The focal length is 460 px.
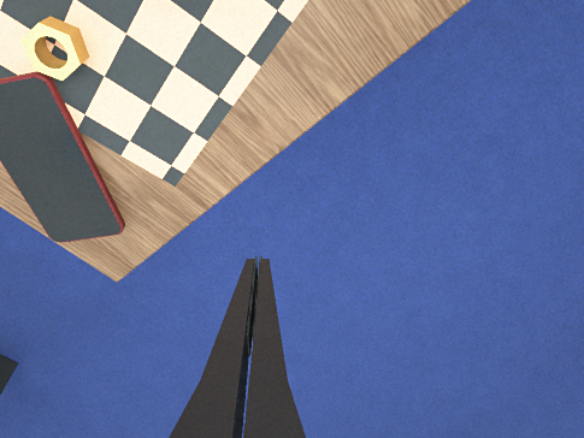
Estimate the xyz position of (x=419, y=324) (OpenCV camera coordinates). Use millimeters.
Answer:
(466, 385, 1671)

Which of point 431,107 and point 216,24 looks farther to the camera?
point 431,107

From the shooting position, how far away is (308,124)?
0.34 meters

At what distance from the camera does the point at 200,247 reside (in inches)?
57.33

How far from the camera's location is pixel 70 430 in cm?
214.1

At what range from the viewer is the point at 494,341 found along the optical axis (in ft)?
5.66

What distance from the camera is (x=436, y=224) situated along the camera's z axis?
1.40m

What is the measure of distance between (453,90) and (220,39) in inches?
38.38

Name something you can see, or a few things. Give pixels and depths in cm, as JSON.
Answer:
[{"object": "nut", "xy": [43, 54], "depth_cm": 30.0}, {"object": "phone", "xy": [47, 158], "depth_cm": 34.7}]

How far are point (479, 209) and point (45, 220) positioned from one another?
1244mm

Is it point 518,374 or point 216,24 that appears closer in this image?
point 216,24

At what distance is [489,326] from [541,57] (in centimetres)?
98.4

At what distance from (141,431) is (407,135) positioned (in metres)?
1.84

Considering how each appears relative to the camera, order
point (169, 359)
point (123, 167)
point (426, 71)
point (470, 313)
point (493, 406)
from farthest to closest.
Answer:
1. point (493, 406)
2. point (169, 359)
3. point (470, 313)
4. point (426, 71)
5. point (123, 167)

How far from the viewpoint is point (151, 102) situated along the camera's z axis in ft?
1.08

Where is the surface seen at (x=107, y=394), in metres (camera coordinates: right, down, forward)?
(-0.794, 0.754, 1.958)

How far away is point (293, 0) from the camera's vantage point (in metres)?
0.29

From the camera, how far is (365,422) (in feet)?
6.82
